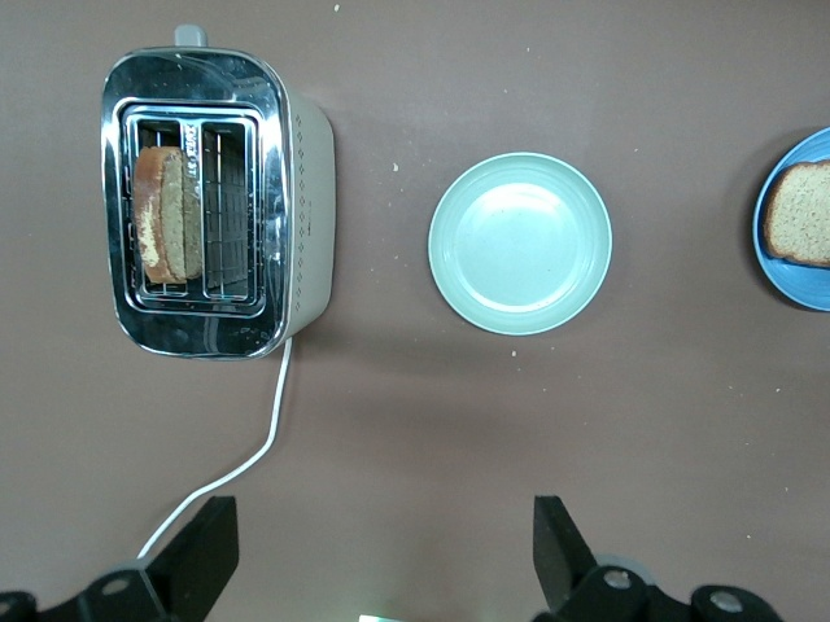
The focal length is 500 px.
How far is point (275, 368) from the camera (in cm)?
61.5
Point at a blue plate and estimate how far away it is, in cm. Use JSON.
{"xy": [806, 284], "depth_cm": 55.0}
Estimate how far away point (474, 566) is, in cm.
65.2
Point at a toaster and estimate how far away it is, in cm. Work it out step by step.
Location: (254, 143)
Opposite edges: (215, 49), (223, 358)
Size in the image = √((223 − 215)² + (358 − 49)²) = 309 px
Actual size ≈ 24.4 cm
Distance from the camera = focal length × actual size / size in the image = 500 × 24.4 / 309 = 39.5 cm
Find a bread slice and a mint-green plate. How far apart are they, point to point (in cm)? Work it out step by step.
Bread slice: pixel (796, 220), depth ≈ 52.9 cm
Mint-green plate: pixel (520, 232), depth ≈ 56.2 cm
Offset in the image plane ≈ 28.8 cm
Depth offset = 56.2 − 52.9 = 3.3 cm
Total distance = √(offset in the image plane² + depth offset²) = √(28.8² + 3.3²) = 29.0 cm
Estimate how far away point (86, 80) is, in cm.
56.4
